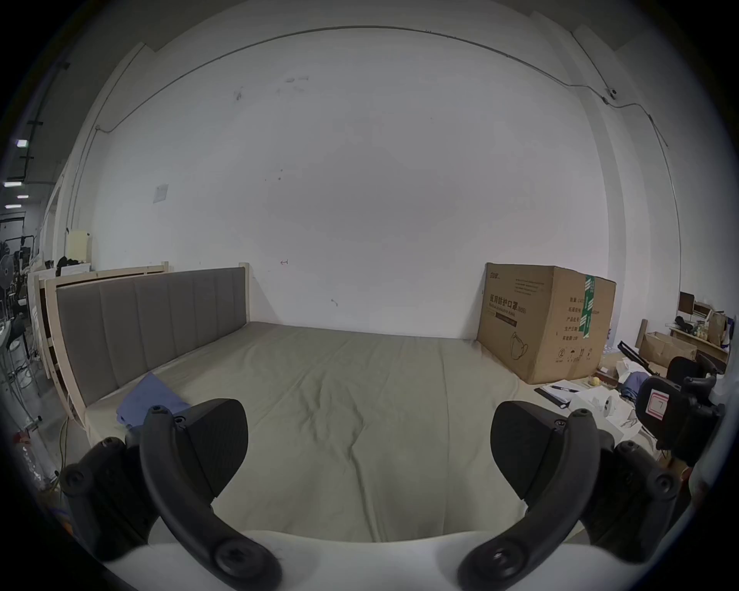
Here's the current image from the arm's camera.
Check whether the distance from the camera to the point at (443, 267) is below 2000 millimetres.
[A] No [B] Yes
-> [B]
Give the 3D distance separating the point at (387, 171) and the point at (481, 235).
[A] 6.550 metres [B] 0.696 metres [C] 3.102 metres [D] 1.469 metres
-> [B]
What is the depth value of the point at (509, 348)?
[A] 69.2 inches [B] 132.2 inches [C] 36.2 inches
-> [C]
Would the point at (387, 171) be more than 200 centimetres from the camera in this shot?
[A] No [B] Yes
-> [A]
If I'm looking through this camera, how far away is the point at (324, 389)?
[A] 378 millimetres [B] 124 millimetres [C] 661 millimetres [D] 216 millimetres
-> [C]
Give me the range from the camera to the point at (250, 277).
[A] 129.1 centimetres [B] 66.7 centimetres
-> [A]
